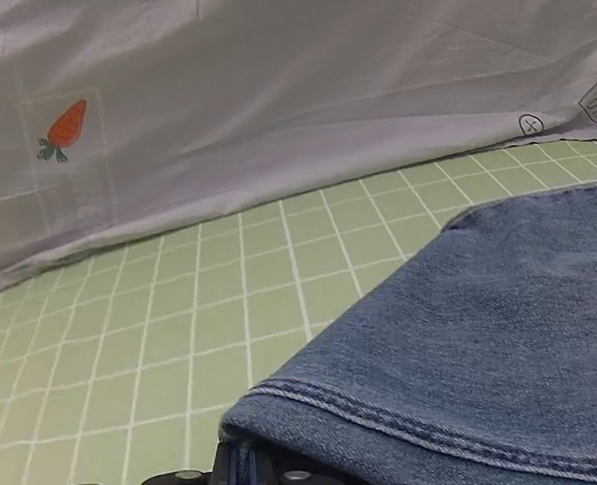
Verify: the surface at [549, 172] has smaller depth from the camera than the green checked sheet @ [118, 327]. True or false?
False
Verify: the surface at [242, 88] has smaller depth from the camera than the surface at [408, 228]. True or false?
False
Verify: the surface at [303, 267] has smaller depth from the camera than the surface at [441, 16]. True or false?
True
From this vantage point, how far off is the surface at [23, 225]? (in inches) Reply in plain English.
The surface at [23, 225] has a depth from the camera of 17.5 inches.
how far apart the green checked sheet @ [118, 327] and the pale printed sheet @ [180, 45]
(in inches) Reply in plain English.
A straight line from the green checked sheet @ [118, 327] to the pale printed sheet @ [180, 45] would be 10.1 inches long.
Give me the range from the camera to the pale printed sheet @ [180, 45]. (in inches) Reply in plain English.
The estimated depth of the pale printed sheet @ [180, 45] from the camera is 15.5 inches.
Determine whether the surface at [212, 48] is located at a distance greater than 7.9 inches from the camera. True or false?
True
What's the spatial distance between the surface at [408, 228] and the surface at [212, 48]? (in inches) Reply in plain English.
The straight-line distance between the surface at [408, 228] and the surface at [212, 48] is 9.3 inches.
